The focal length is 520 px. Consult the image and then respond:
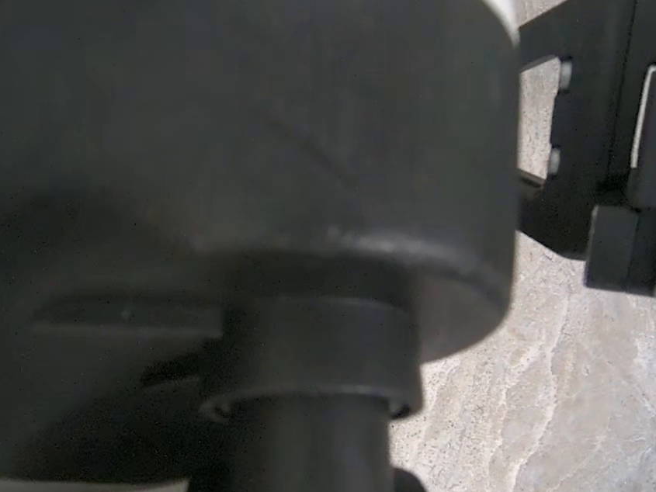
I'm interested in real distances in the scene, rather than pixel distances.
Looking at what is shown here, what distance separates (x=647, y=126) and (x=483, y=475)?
23.3 centimetres

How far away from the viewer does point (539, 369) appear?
337 millimetres

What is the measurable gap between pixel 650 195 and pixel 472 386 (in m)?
0.21

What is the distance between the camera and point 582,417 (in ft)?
1.11

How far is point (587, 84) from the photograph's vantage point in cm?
15.5

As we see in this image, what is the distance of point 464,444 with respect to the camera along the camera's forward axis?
11.97 inches

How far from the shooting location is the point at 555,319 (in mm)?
353

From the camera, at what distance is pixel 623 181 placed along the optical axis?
152 mm

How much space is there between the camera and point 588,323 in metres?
0.36

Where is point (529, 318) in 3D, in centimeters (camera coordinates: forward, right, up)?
(34.6, 12.9, -4.6)

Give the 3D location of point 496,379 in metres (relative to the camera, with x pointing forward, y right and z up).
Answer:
(0.324, 0.102, -0.078)

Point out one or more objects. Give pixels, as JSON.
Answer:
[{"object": "blurred black wheel housing", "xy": [128, 147]}]

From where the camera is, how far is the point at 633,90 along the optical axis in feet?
0.49
